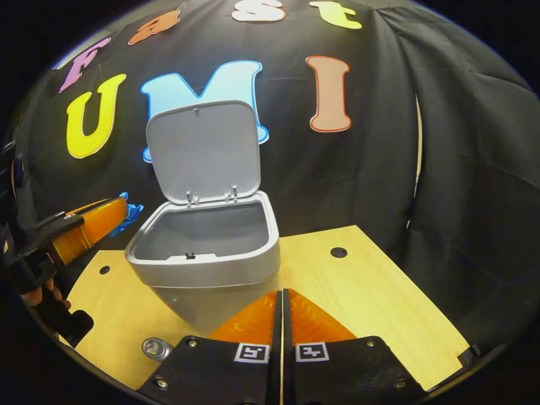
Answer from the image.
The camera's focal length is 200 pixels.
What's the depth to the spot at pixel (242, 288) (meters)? 0.178 meters
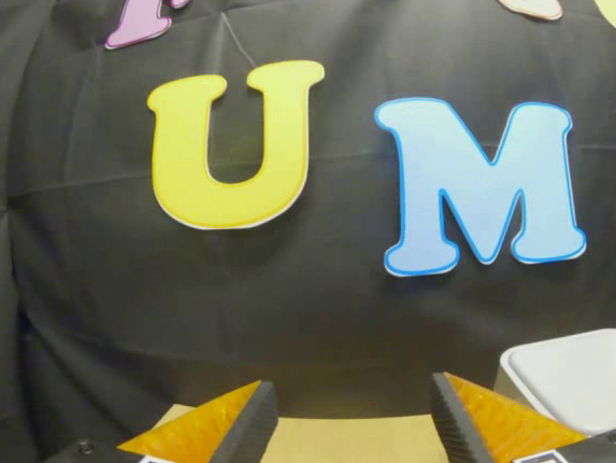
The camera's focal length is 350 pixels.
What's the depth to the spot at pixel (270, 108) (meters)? 0.611 meters
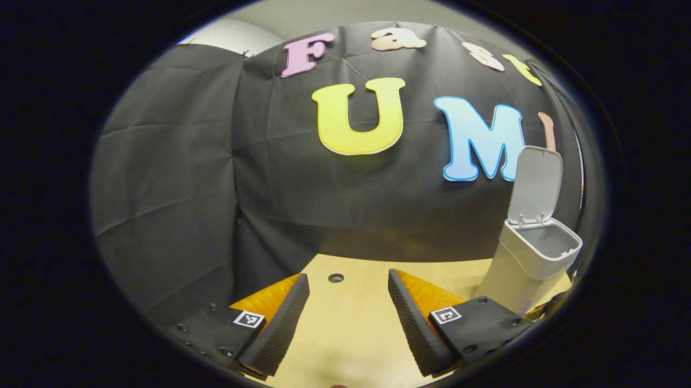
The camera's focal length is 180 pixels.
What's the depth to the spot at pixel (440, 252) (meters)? 0.553 meters
